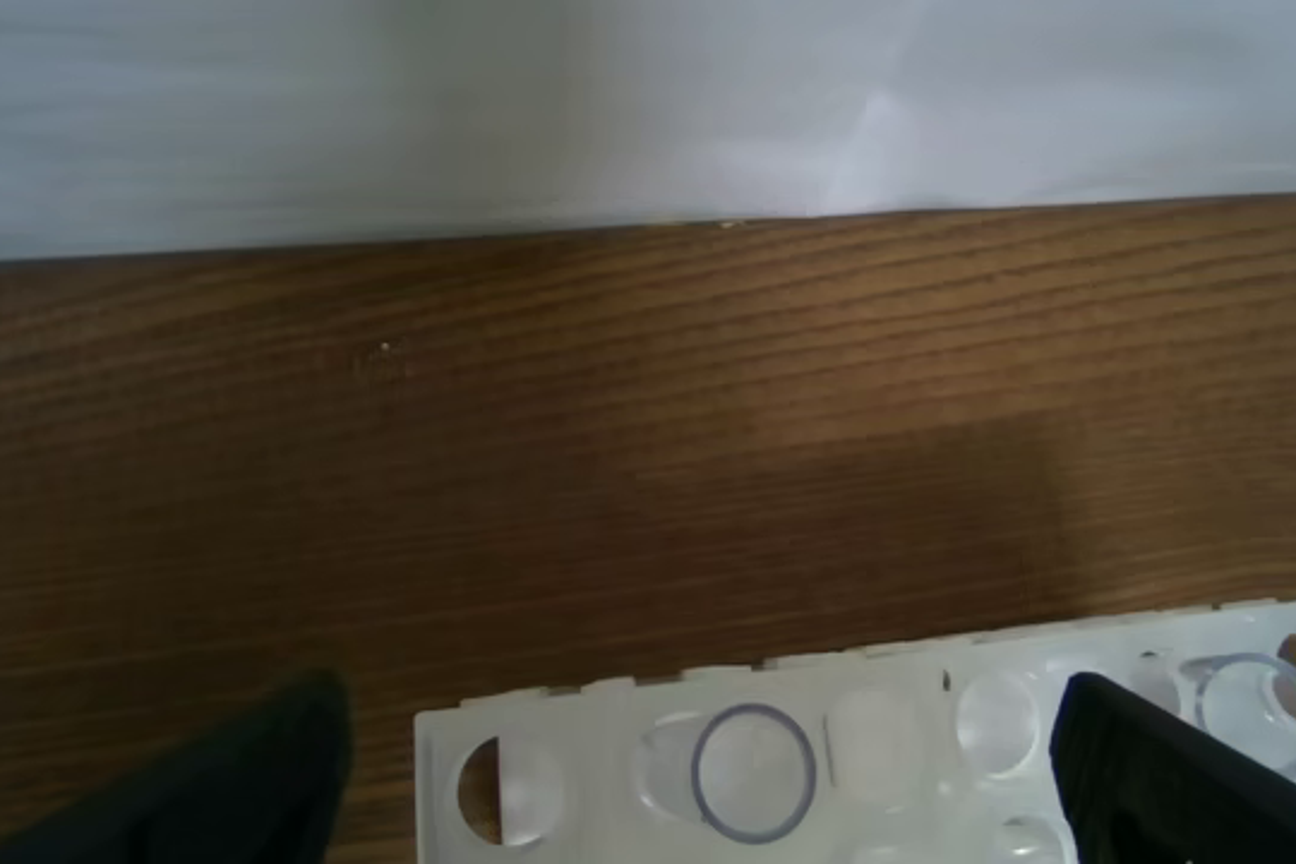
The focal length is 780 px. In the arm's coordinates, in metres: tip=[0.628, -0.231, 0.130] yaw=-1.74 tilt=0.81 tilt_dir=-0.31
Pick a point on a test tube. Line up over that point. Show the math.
Test tube: pixel (750, 766)
Where the gripper would land: (676, 716)
Error right in the picture ≈ 0.013 m
Error up in the picture ≈ -0.008 m
Picture right, in the arm's axes = (cos(yaw), sin(yaw)) = (cos(-1.74), sin(-1.74)) = (-0.168, -0.986)
Picture up, in the arm's axes = (-sin(yaw), cos(yaw)) = (0.986, -0.168)
Move = error right × picture right + error up × picture up = 0.013 × (-0.168, -0.986) + (-0.008) × (0.986, -0.168) = (-0.010, -0.011) m
Goal = tip + move = (0.628, -0.231) + (-0.010, -0.011) = (0.618, -0.242) m
Distance to move = √((-0.010)² + (-0.011)²) = 0.015 m
Lined up before the move (within 0.02 m)? 0.015 < 0.02, so yes
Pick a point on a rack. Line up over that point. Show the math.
Rack: pixel (906, 721)
Where the gripper would land: (676, 716)
Error right in the picture ≈ 0.041 m
Error up in the picture ≈ 0.000 m
Picture right, in the arm's axes = (cos(yaw), sin(yaw)) = (cos(-1.74), sin(-1.74)) = (-0.168, -0.986)
Picture up, in the arm's axes = (-sin(yaw), cos(yaw)) = (0.986, -0.168)
Move = error right × picture right + error up × picture up = 0.041 × (-0.168, -0.986) + 0.000 × (0.986, -0.168) = (-0.007, -0.040) m
Goal = tip + move = (0.628, -0.231) + (-0.007, -0.040) = (0.621, -0.271) m
Distance to move = √((-0.007)² + (-0.040)²) = 0.041 m
Lined up before the move (within 0.02 m)? 0.041 ≥ 0.02, so no
